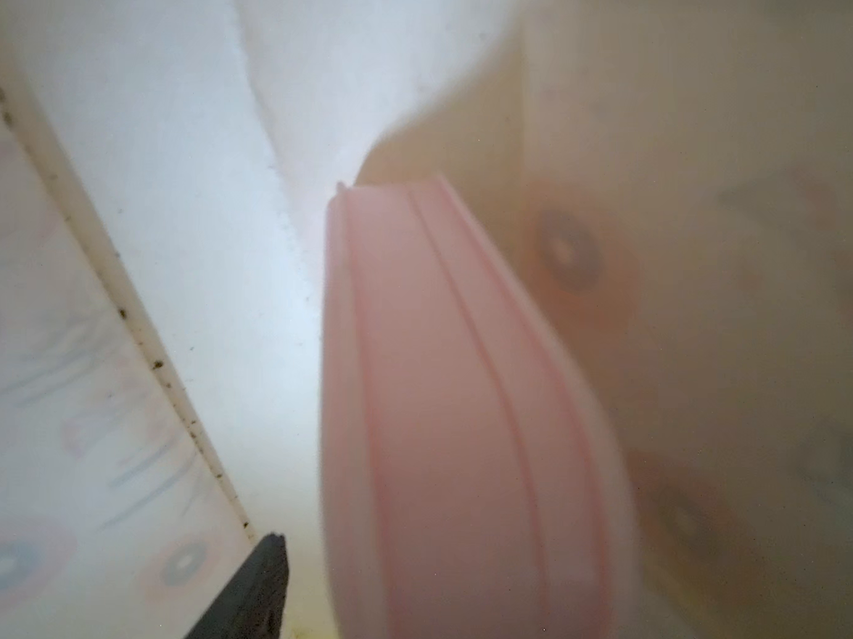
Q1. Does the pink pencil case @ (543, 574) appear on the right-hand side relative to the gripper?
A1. Yep.

